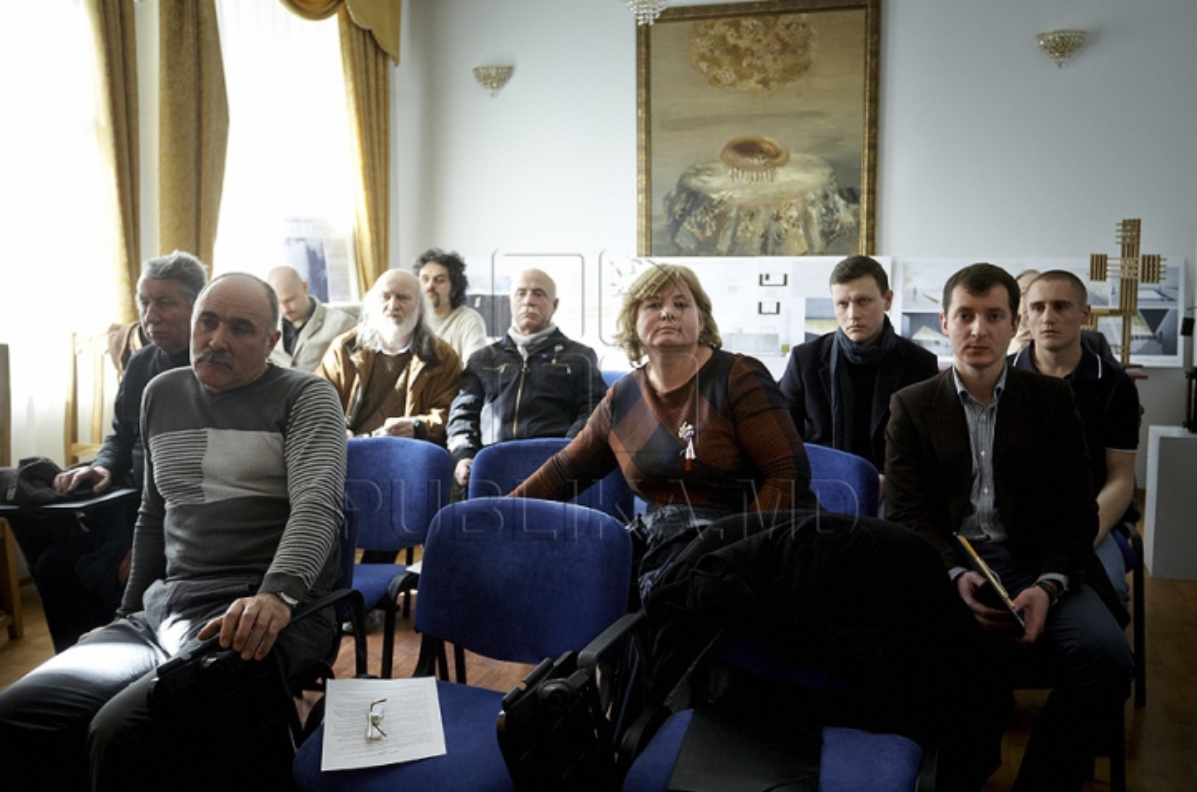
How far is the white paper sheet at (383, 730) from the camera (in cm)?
173.1
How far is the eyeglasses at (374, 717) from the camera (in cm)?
172.2
